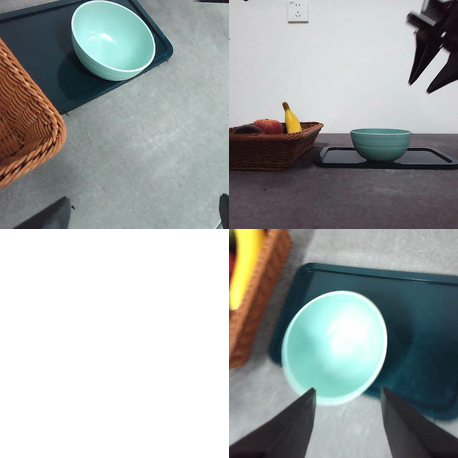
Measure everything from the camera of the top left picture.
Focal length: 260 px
* **the basket at (8, 133) lateral position vs fingertips (mm; count right as positive):** -158
* **fingers to the basket at (8, 133) forward along the tool axis (mm):** 182
